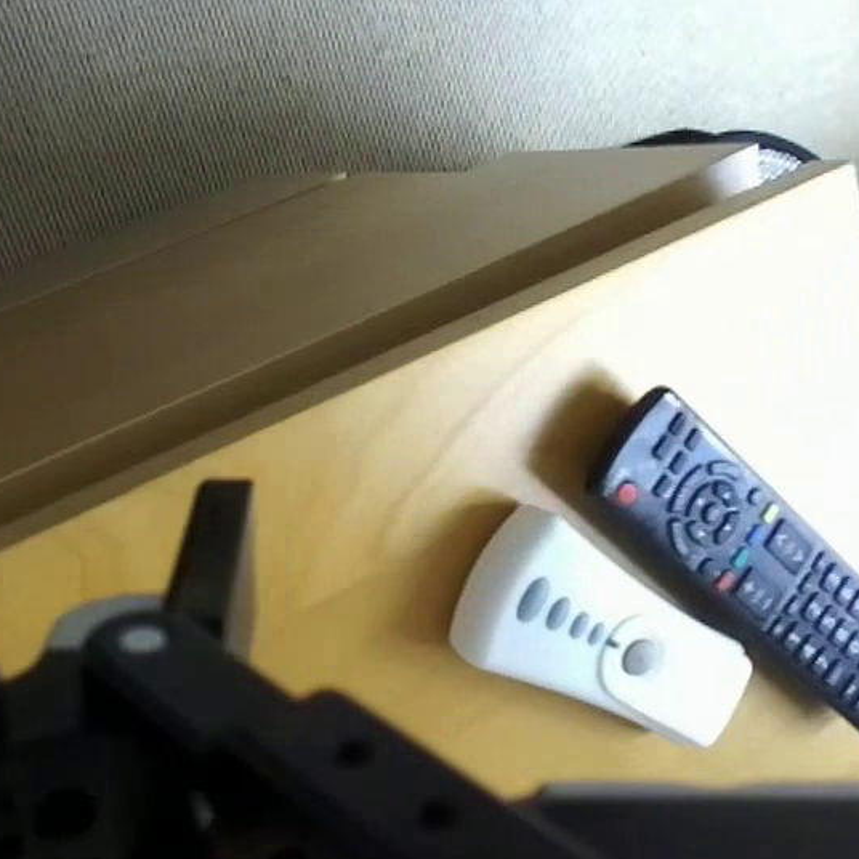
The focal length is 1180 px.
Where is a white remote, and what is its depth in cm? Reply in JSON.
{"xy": [601, 629], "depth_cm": 41.7}
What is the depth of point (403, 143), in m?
1.20
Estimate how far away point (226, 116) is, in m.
1.12
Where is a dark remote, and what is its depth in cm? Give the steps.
Location: (760, 564)
Edges: (712, 627), (810, 527)
Size in the image = √((810 − 712)² + (627 − 527)²) = 140 px
True size ≈ 5.5 cm
Distance = focal length × true size / size in the image = 1180 × 5.5 / 140 = 46.4 cm
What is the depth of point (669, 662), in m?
0.43
